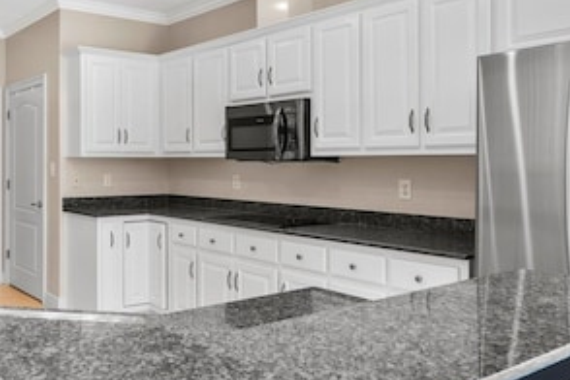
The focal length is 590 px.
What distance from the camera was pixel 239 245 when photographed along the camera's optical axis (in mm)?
3947

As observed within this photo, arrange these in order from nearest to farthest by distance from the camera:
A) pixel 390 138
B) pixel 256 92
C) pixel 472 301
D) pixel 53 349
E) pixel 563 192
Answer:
pixel 53 349 < pixel 472 301 < pixel 563 192 < pixel 390 138 < pixel 256 92

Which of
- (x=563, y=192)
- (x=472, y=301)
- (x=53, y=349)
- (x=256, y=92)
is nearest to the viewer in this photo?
(x=53, y=349)

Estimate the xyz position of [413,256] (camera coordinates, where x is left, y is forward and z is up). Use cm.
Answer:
(-58, 305, -31)

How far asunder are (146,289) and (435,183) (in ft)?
7.75

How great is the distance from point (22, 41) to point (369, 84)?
11.7 ft

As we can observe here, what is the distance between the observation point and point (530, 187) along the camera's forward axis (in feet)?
8.46

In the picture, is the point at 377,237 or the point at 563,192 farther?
the point at 377,237

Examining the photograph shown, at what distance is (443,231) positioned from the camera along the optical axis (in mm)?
3607

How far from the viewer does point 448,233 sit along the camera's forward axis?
3.58 m

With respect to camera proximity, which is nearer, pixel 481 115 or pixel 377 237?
pixel 481 115

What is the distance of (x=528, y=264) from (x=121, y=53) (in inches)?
136

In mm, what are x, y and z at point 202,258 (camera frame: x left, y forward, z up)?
(603, 4231, -490)

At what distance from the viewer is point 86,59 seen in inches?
180

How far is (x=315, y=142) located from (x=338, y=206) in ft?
1.92

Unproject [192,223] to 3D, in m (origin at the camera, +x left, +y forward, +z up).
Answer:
(0.69, 4.32, -0.25)

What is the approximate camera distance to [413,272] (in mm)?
3044

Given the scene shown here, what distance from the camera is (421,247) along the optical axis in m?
3.06

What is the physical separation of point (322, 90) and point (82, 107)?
205 cm

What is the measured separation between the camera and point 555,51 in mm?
2504

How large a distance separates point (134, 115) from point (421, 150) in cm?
256

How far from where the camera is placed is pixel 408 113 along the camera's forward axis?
3327 mm
